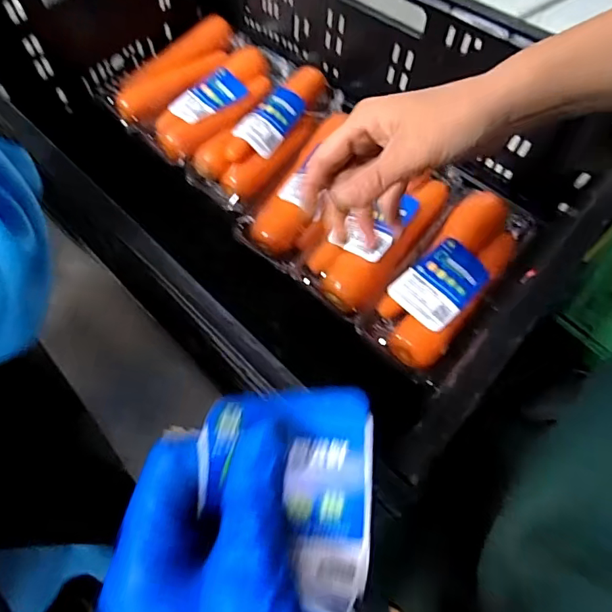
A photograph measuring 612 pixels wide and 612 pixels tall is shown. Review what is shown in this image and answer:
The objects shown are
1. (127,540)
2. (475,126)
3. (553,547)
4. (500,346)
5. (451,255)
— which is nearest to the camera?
(127,540)

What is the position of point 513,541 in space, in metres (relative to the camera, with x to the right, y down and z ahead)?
(0.095, 0.104, 0.266)

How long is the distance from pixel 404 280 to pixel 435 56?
0.806 feet

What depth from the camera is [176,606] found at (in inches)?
6.66

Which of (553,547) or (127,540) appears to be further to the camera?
(553,547)

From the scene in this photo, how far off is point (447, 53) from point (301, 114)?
0.184 m

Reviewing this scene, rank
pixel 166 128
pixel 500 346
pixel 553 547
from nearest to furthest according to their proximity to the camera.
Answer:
1. pixel 553 547
2. pixel 500 346
3. pixel 166 128

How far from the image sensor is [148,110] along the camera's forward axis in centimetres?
61.2

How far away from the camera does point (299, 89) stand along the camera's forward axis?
0.607 m

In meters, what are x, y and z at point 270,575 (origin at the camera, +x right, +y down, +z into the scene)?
(-0.012, 0.080, 0.172)

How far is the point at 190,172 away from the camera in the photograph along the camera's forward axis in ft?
1.930

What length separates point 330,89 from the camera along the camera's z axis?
0.630 m

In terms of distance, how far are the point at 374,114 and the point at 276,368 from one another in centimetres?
16.2

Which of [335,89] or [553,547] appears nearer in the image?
[553,547]

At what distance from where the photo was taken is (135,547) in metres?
0.173

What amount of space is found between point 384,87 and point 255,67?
0.182 m

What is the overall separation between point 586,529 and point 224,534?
0.488 ft

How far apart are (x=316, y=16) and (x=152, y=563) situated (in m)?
0.600

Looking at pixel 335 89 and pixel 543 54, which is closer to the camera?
pixel 543 54

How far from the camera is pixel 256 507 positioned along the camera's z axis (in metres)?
0.179

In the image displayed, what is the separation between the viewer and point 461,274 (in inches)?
20.50

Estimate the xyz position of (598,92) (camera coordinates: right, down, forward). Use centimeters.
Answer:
(16.5, -12.4, 27.2)

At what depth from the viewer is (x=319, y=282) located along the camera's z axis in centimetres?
53.9
